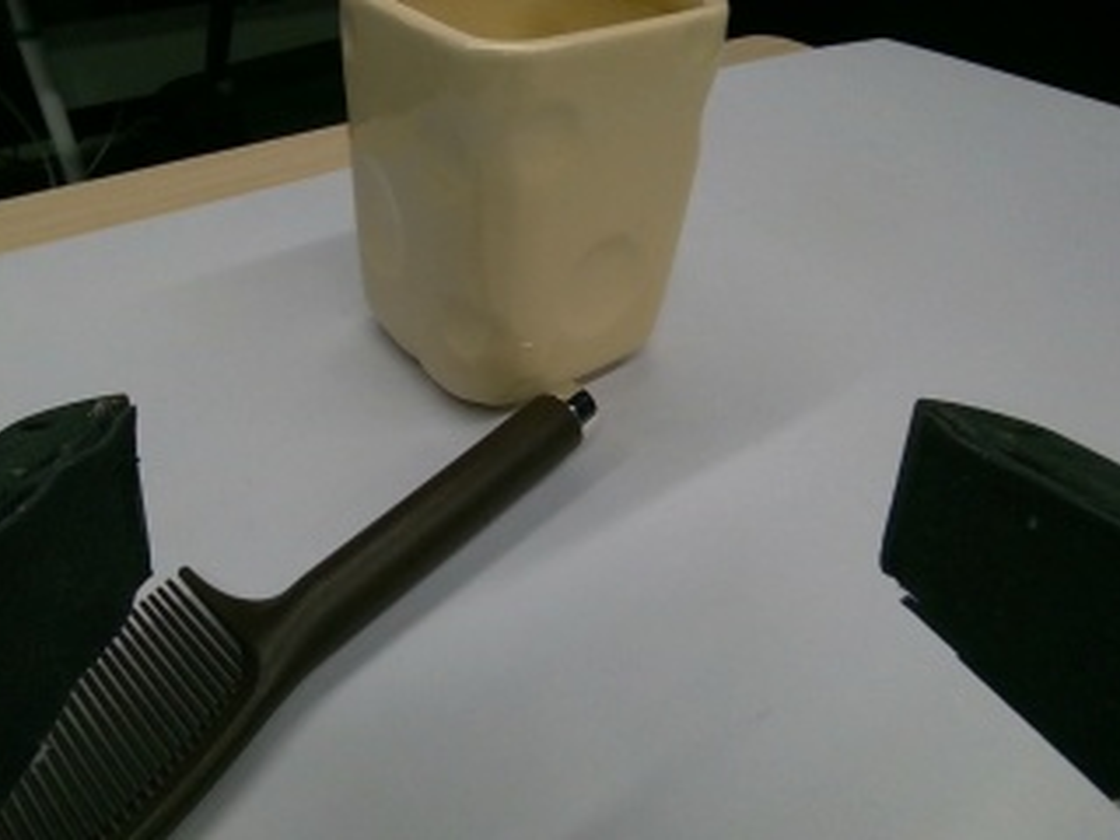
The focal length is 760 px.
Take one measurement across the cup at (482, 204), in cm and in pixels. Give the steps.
True size: about 9.9 cm
Edge pixels: (355, 204), (687, 204)
Apparent size = 687 - 355 = 332 px
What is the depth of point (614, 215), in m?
0.202
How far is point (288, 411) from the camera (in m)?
0.240
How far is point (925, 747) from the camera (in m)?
0.165
